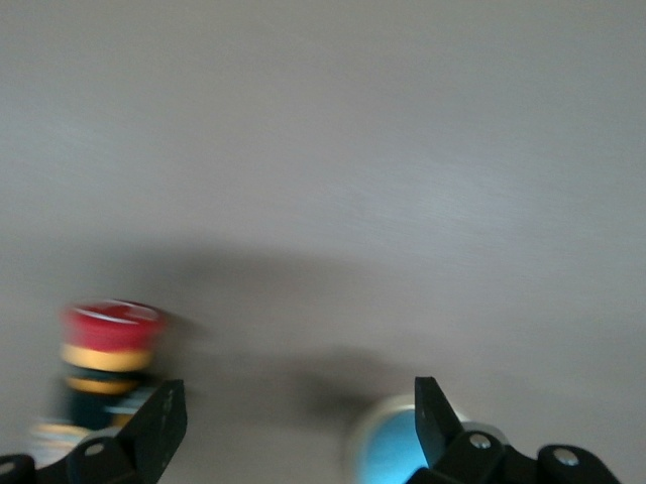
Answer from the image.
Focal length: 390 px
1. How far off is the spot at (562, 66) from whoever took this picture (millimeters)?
Maybe 197 millimeters.
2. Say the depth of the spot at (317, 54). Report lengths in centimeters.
Somewhere near 20.1 centimeters.
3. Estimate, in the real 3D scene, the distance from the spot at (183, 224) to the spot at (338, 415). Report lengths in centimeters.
It's about 12.9 centimeters.
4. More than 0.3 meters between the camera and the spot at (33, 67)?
No
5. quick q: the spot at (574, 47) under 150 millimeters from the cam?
No
